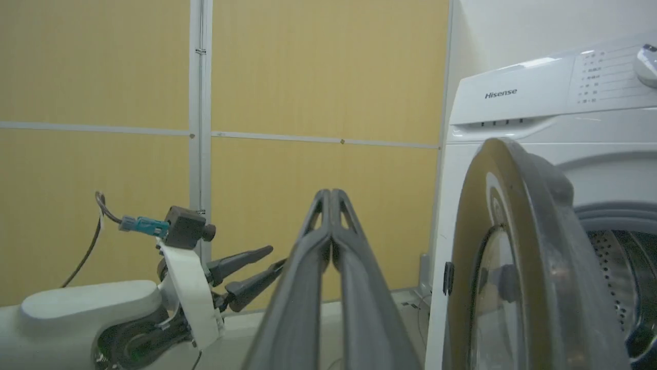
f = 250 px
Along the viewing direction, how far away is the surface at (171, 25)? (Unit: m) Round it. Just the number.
0.76
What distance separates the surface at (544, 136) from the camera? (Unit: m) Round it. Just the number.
0.37
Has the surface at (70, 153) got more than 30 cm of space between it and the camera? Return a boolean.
True
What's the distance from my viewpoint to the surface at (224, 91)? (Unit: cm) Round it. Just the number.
86
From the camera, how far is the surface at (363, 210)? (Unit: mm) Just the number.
1086
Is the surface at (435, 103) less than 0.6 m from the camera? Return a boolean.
False
